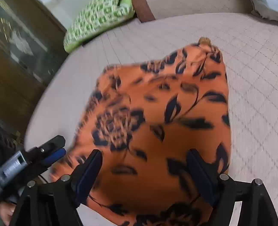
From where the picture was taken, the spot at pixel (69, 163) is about 17.7 centimeters away.
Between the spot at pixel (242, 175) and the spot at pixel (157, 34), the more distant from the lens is the spot at pixel (157, 34).
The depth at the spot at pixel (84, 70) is 46.1 centimeters.
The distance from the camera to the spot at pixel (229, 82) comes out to 17.1 centimeters.
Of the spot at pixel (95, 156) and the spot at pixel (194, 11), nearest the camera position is the spot at pixel (95, 156).
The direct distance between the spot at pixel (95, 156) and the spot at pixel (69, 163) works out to 11.5 centimeters.
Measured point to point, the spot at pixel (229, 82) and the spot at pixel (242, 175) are 14.0 centimeters apart.
